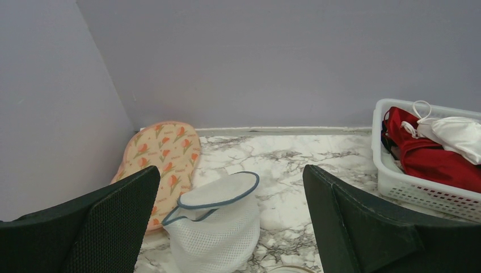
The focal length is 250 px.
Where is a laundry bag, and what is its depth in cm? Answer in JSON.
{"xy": [211, 224], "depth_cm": 41.5}
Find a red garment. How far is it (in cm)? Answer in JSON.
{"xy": [435, 164], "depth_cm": 43.7}
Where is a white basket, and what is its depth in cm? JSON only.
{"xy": [448, 199], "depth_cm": 43.4}
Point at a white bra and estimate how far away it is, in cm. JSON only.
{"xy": [453, 131], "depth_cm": 45.8}
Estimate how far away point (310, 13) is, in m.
0.51
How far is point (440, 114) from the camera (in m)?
0.56
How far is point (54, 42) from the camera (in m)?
0.45
